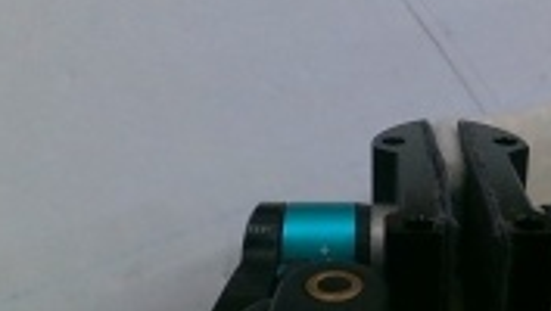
> The spot at <275, 41>: less than 40 centimetres from camera?
yep
> The spot at <110, 309>: less than 6 centimetres from camera?
nope
> The spot at <533, 45>: less than 8 centimetres from camera?
nope
> The spot at <362, 129>: less than 30 centimetres from camera?
yep
> The spot at <23, 125>: less than 10 centimetres from camera?
nope
